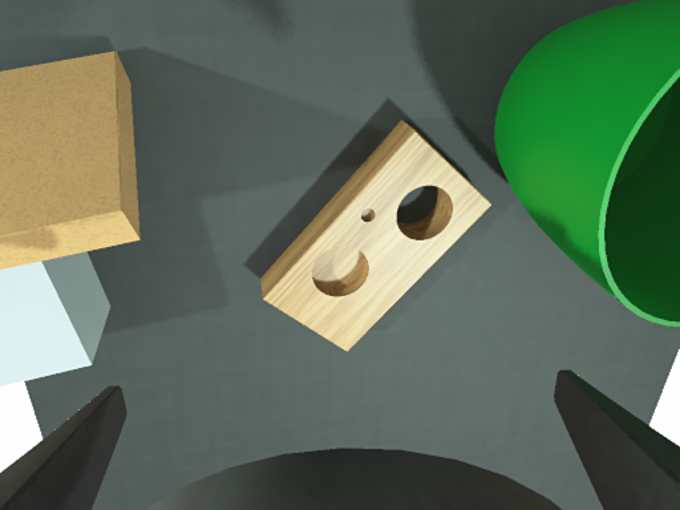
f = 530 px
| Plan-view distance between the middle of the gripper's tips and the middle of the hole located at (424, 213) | 2.3 in |
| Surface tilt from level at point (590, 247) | 90° |
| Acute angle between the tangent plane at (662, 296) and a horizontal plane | 89° |
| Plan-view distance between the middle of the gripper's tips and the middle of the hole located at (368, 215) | 1.3 in |
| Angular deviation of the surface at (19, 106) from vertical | 29° |
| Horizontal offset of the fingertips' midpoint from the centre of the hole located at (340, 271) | 1.3 in |
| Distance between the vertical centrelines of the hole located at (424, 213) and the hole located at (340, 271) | 1.7 in |
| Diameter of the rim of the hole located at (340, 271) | 1.0 in |
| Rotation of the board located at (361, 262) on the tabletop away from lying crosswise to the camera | 48° |
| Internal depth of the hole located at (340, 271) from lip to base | 0.3 in |
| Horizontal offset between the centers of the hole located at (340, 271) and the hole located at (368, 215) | 1.1 in |
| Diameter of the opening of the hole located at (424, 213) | 1.0 in |
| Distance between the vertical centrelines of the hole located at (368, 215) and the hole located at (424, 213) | 1.0 in |
